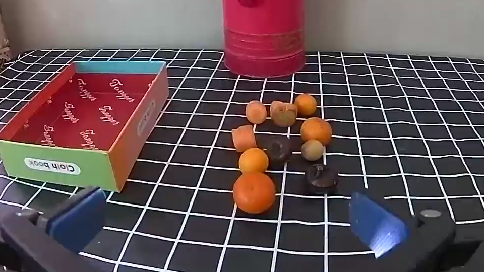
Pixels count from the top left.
**How far from the dark fruit located at (320, 179) is the small orange located at (253, 191), in centimetres?**
7.9

**Do you know how wide the small orange located at (253, 191) is, in centimetres?**
4.1

**Is the dark fruit located at (320, 179) more than 1 centimeter wide, edge to edge? (yes/no)**
Yes.

**i need the depth for the small orange located at (253, 191)
(in centimetres)**
35.4

